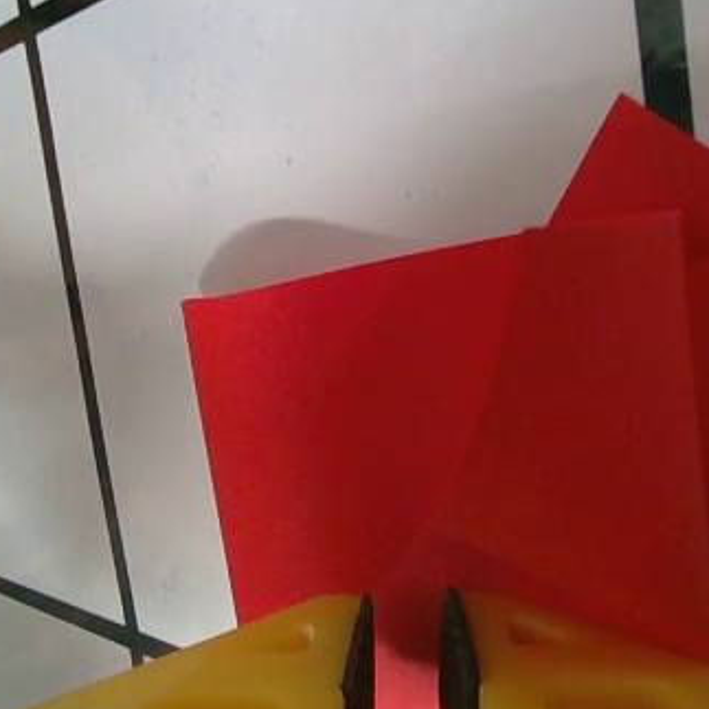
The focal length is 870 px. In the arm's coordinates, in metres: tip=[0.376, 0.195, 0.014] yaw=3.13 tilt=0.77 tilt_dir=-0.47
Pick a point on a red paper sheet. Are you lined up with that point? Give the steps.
Red paper sheet: pixel (523, 415)
Where the gripper would land if it went straight down: (428, 627)
Offset right in the picture ≈ 0.012 m
Offset up in the picture ≈ 0.026 m
Picture right, in the arm's axes = (cos(yaw), sin(yaw)) = (cos(3.13), sin(3.13)) = (-1.000, 0.012)
Picture up, in the arm's axes = (-sin(yaw), cos(yaw)) = (-0.012, -1.000)
Move = offset right * picture right + offset up * picture up = 0.012 * (-1.000, 0.012) + 0.026 * (-0.012, -1.000) = (-0.012, -0.026) m
New position = tip + move = (0.376, 0.195) + (-0.012, -0.026) = (0.364, 0.169) m
Distance to move = sqrt((-0.012)^2 + (-0.026)^2) = 0.029 m
Lined up (within 0.02 m)? 0.029 >= 0.02, so no
